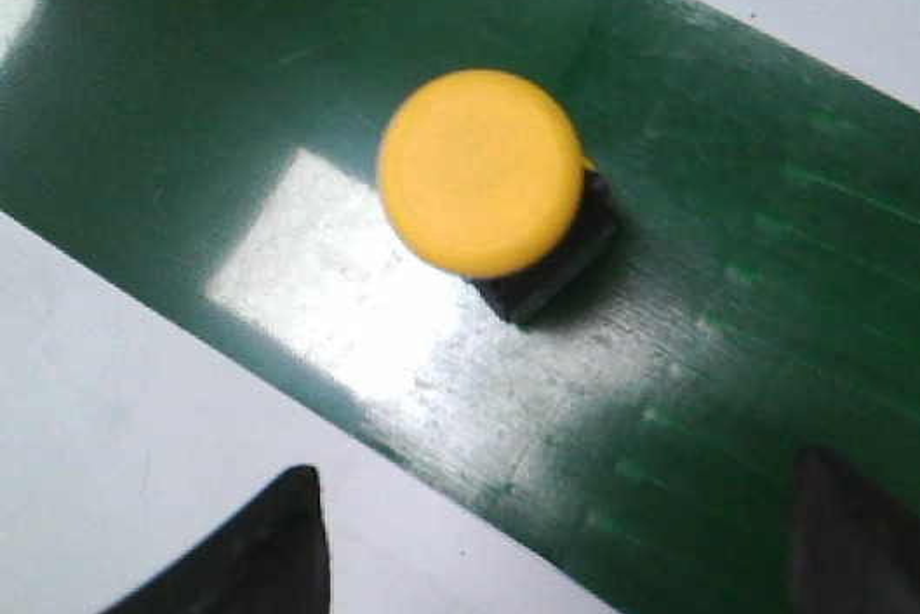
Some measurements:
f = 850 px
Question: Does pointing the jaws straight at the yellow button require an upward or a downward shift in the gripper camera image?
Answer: Up

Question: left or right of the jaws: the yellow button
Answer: Left

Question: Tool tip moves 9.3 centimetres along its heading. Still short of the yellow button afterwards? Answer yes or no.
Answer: No

